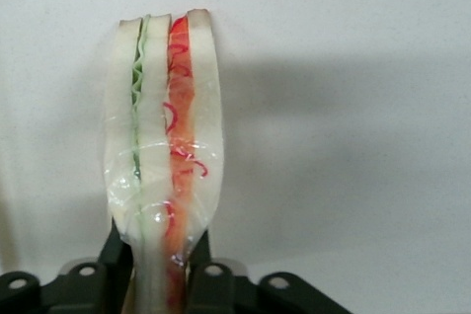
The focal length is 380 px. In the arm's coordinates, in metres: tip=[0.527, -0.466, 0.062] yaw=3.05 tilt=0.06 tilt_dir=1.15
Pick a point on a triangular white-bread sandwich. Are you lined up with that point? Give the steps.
Triangular white-bread sandwich: pixel (161, 134)
Going straight down, the gripper lands at: (162, 240)
Offset right in the image ≈ 0.001 m
Offset up in the image ≈ 0.049 m
Image right, in the arm's axes = (cos(yaw), sin(yaw)) = (cos(3.05), sin(3.05)) = (-0.996, 0.091)
Image up, in the arm's axes = (-sin(yaw), cos(yaw)) = (-0.091, -0.996)
Move = offset right × image right + offset up × image up = 0.001 × (-0.996, 0.091) + 0.049 × (-0.091, -0.996) = (-0.005, -0.049) m
Target = tip + move = (0.527, -0.466) + (-0.005, -0.049) = (0.522, -0.515) m
Distance to move = √((-0.005)² + (-0.049)²) = 0.049 m
Lined up (within 0.02 m)? 0.049 ≥ 0.02, so no
